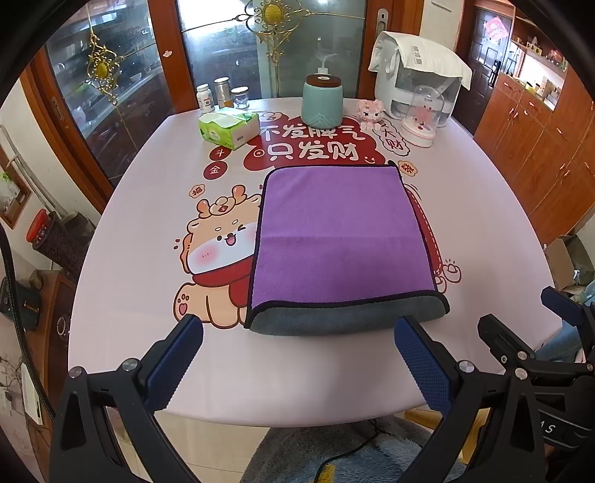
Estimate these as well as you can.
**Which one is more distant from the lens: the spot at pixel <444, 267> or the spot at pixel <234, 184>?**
The spot at pixel <234, 184>

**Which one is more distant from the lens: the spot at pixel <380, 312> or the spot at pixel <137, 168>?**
The spot at pixel <137, 168>

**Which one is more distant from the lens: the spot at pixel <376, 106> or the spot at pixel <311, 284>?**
The spot at pixel <376, 106>

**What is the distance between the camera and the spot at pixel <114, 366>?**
About 25.2 cm

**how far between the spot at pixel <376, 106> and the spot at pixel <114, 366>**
About 81.4 cm

